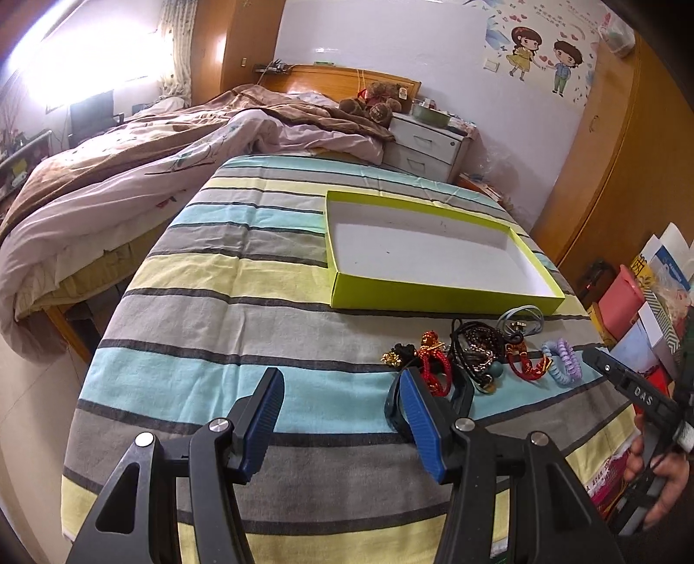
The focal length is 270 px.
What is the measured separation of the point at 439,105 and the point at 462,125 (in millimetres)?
317

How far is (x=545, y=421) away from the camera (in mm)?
159

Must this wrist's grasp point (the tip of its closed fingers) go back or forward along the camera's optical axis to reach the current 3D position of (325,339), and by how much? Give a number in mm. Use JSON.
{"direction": "forward", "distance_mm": 55}

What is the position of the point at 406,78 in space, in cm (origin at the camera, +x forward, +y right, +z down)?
(127.1, 41.7, -150.8)

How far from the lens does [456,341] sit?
18.6cm

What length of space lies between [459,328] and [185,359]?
7.98 inches

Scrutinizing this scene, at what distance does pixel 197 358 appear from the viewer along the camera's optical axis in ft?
0.496

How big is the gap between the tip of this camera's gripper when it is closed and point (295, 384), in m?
0.042

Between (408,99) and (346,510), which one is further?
(408,99)

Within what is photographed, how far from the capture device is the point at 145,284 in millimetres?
180

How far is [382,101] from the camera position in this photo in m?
1.233

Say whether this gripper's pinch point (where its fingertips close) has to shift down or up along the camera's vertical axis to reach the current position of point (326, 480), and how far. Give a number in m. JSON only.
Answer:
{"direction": "down", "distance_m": 0.059}

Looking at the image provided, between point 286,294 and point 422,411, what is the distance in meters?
0.149

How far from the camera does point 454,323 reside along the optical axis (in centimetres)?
22.3

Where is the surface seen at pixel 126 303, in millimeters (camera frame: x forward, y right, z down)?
(164, -177, -1)

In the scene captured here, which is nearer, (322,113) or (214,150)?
(214,150)

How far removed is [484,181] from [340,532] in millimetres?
1866

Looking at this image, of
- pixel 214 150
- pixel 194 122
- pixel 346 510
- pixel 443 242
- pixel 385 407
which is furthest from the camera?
pixel 194 122

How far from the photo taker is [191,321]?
0.552 feet

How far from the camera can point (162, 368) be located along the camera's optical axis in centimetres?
13.8

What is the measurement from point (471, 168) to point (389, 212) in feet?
5.121

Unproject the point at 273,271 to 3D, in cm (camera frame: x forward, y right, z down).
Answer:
(22.1, -6.1, -2.7)

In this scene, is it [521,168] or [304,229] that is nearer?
[304,229]

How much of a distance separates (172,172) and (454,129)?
1.312m

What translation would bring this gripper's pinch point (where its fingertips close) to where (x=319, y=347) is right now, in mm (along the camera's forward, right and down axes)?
(50, -17, -5)

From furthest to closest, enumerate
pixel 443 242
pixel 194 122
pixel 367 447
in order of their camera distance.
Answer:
pixel 194 122 > pixel 443 242 > pixel 367 447

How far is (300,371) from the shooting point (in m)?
0.164
